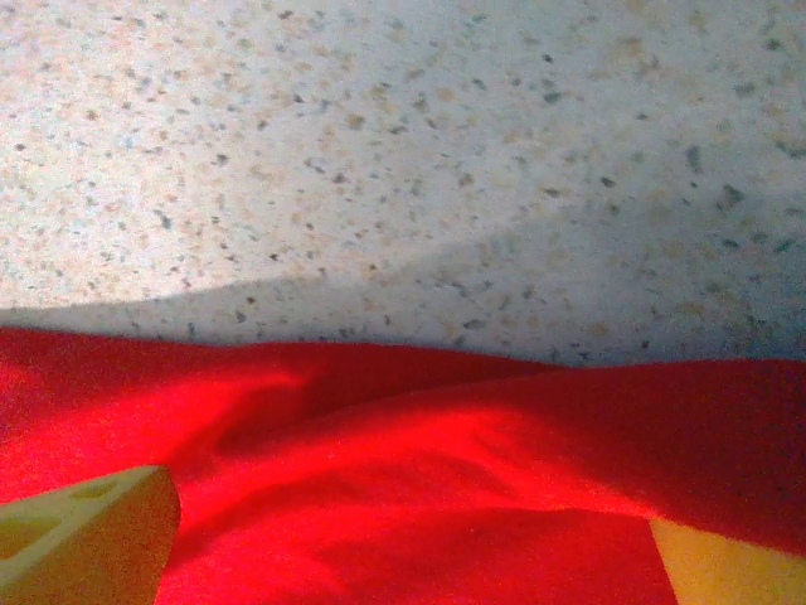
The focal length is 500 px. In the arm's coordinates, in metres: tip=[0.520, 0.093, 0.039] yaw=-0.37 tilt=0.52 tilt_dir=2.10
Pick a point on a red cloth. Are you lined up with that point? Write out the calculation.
Red cloth: at (416, 466)
Spot straight below the gripper: (434, 465)
Gap right in the picture ≈ -0.005 m
Gap up in the picture ≈ -0.001 m
Picture right, in the arm's axes = (cos(yaw), sin(yaw)) = (cos(-0.37), sin(-0.37)) = (0.932, -0.362)
Picture up, in the arm's axes = (-sin(yaw), cos(yaw)) = (0.362, 0.932)
Move = gap right × picture right + gap up × picture up = -0.005 × (0.932, -0.362) + (-0.001) × (0.362, 0.932) = (-0.005, 0.001) m
Target = tip + move = (0.520, 0.093) + (-0.005, 0.001) = (0.515, 0.094) m
Distance to move = √((-0.005)² + 0.001²) = 0.005 m
Lined up (within 0.02 m)? 0.005 < 0.02, so yes
